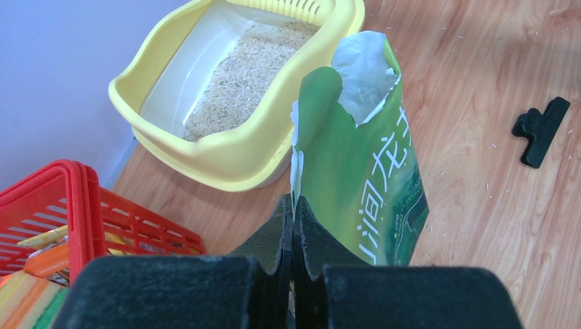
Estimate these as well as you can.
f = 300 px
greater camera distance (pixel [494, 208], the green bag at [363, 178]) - Pixel [494, 208]
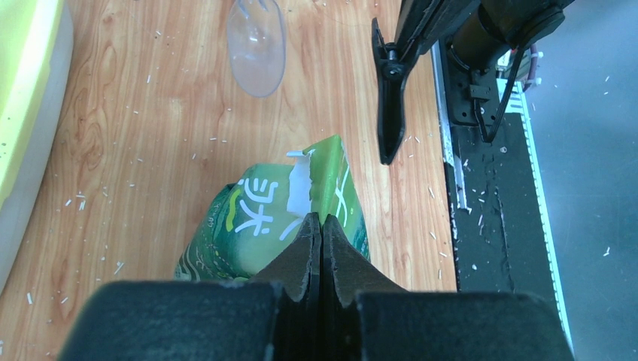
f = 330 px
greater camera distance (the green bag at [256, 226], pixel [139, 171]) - Pixel [139, 171]
